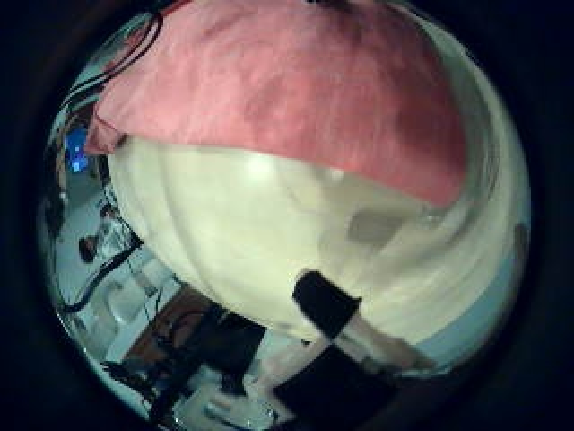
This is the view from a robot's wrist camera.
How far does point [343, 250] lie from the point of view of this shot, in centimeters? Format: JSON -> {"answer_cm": 8.6}
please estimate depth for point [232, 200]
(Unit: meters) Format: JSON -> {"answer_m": 0.099}
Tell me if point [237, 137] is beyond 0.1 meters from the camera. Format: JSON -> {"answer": false}
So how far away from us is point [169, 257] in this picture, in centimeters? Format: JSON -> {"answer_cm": 25.1}
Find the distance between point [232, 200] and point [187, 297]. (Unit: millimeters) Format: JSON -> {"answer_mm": 1869}
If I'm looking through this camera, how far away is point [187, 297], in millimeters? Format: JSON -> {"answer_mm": 1215}
